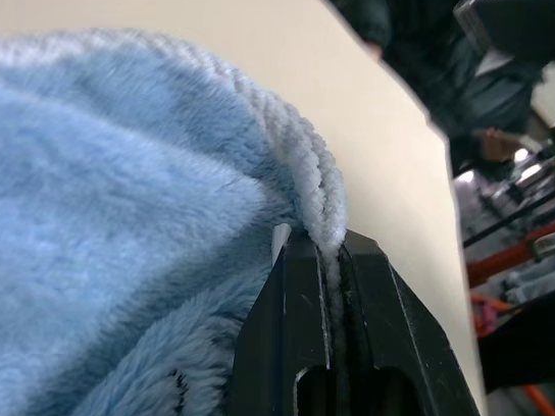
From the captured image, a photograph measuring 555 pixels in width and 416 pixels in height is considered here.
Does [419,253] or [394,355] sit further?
[419,253]

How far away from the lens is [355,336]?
0.065 metres

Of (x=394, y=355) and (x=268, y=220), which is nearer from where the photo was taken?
(x=394, y=355)

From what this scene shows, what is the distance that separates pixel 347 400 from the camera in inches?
2.61

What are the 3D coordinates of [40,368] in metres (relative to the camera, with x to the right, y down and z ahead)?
(-0.045, 0.031, 0.076)

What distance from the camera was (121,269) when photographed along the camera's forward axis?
0.084 metres

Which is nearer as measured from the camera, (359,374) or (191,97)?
(359,374)

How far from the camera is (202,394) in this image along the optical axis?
68 millimetres

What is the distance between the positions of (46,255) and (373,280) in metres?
0.061

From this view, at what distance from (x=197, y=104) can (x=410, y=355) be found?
0.073 meters

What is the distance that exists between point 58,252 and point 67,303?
1.0cm

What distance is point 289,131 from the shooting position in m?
0.100

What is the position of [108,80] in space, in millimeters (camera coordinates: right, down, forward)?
(-38, -29, 90)

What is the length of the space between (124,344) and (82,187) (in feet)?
0.108

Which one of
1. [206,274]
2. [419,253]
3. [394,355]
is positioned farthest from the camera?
[419,253]

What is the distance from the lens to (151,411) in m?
0.067

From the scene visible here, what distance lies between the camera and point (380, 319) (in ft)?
0.210

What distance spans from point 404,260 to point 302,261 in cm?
24.2

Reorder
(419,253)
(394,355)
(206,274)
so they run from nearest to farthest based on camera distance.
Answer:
(394,355) < (206,274) < (419,253)

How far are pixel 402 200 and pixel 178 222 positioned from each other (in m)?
0.300

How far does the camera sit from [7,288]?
7.3 centimetres

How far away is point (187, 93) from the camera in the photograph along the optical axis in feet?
0.320

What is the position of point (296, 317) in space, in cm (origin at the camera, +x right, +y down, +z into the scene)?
(0.3, 1.8, 6.5)
